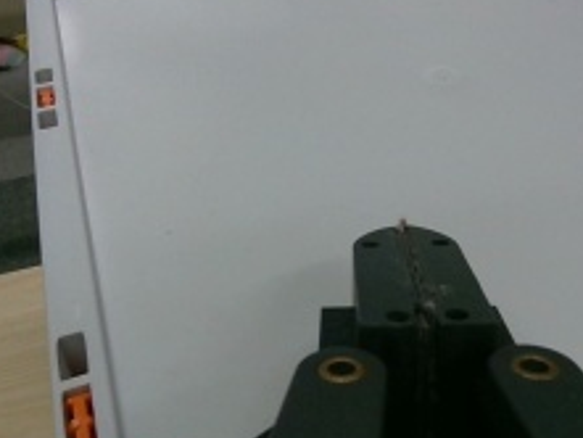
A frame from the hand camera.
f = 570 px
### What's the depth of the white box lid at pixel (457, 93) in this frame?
174 mm.

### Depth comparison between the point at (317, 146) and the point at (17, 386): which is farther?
The point at (17, 386).

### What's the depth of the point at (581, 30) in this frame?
200 mm.

